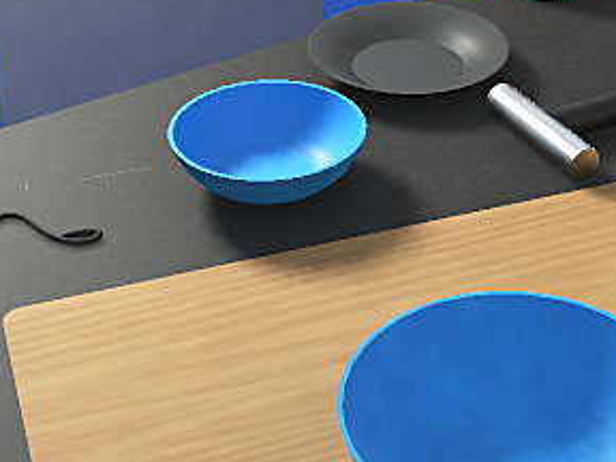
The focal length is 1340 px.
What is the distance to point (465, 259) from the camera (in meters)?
0.880

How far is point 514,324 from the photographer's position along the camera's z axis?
75.9 centimetres

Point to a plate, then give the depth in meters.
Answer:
(407, 48), 1.123 meters

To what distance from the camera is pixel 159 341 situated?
2.700 feet

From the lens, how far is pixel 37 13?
2.444m

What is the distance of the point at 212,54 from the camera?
8.851 ft

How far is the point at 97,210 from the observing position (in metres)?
0.942

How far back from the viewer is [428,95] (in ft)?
3.445

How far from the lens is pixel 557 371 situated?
29.63 inches
